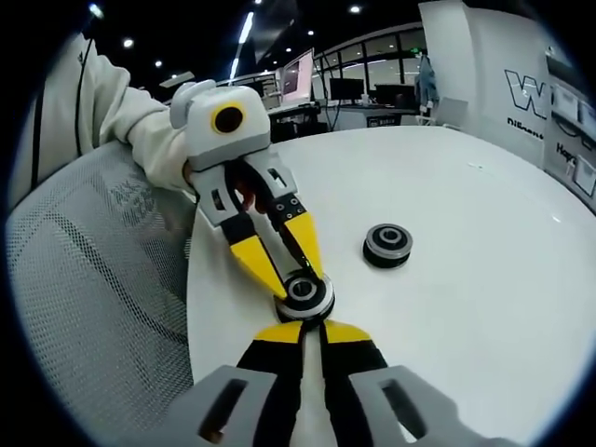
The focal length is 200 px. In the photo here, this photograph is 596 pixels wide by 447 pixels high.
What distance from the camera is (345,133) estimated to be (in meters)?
0.61

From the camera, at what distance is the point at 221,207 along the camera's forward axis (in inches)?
5.57

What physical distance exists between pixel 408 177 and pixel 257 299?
290mm

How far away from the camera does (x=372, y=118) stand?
1805mm

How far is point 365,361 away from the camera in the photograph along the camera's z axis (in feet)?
0.21

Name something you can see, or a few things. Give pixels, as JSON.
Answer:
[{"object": "grey mesh chair", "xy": [85, 280]}]

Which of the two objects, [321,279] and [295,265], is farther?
[295,265]

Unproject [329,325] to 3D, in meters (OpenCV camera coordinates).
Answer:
(0.013, 0.055, 0.103)

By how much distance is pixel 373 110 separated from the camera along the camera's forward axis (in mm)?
1742

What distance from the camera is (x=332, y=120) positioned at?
7.334 feet

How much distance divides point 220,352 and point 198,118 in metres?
0.17

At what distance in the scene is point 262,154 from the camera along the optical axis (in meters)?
0.17

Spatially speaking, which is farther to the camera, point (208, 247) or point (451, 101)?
point (451, 101)

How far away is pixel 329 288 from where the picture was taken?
128 mm

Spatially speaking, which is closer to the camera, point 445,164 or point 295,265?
point 295,265

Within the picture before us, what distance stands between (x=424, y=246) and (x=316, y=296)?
0.394ft

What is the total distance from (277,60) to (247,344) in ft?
19.00

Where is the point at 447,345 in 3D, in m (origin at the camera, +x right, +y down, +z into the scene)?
(0.095, 0.079, 0.091)
